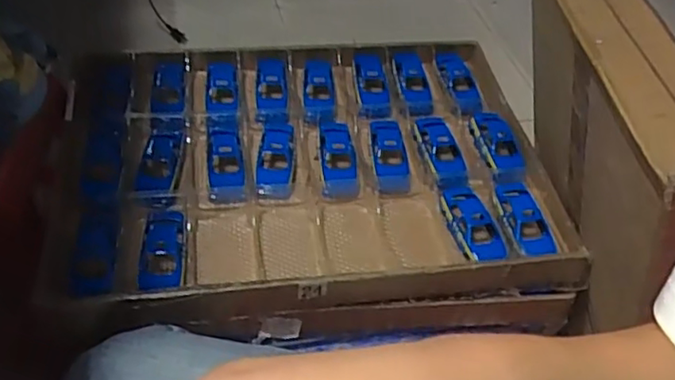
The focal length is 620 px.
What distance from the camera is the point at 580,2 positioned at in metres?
0.703

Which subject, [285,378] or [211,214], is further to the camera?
[211,214]

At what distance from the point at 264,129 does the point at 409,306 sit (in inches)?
13.53

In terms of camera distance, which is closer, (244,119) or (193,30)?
(244,119)

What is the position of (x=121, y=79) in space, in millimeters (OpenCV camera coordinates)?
(-320, -164, 922)

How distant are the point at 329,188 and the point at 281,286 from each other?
18.3 cm

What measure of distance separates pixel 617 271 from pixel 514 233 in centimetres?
20.0

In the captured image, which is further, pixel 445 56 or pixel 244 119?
pixel 445 56

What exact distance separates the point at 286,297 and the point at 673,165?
42.2cm

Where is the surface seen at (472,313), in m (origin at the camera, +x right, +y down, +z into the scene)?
(0.172, 0.158, 0.795)

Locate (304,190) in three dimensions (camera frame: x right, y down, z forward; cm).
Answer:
(-4.5, 0.1, 84.7)

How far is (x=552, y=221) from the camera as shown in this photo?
861 millimetres

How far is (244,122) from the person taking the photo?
0.917 m

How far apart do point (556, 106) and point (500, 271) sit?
8.90 inches

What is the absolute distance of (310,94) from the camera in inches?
38.90

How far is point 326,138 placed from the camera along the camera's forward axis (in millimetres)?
899

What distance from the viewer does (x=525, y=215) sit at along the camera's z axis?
0.833m

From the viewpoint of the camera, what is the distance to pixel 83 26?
158.0cm

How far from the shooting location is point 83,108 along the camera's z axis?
906 millimetres

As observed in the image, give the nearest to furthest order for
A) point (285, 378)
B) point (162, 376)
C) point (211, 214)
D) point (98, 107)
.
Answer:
point (285, 378) < point (162, 376) < point (211, 214) < point (98, 107)

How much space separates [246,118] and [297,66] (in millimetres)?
152

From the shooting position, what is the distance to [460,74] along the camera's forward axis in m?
1.033

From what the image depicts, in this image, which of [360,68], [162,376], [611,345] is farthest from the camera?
[360,68]
